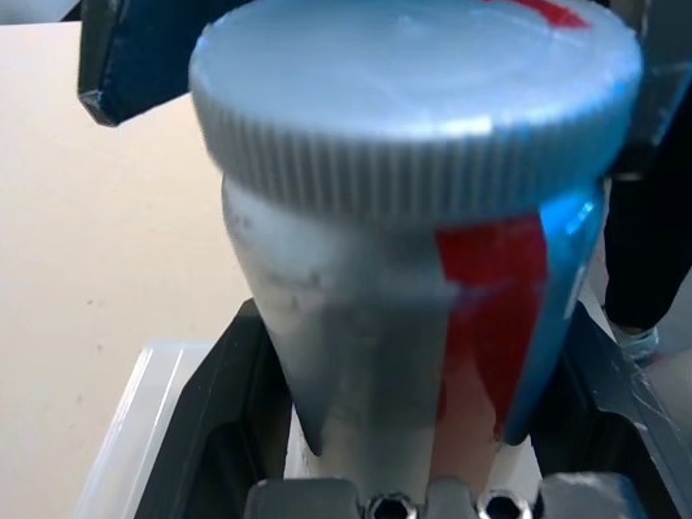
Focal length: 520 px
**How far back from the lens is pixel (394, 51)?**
66 mm, roughly.

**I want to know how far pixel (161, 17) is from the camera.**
Around 94 mm.

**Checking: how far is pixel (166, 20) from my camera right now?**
Close to 95 mm.

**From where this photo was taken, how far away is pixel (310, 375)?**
About 83 mm.

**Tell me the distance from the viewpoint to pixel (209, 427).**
Somewhere near 85 mm.

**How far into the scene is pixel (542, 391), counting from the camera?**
About 95 mm.

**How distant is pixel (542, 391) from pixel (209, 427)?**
Close to 60 mm.

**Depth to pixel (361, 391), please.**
I'd estimate 79 mm.

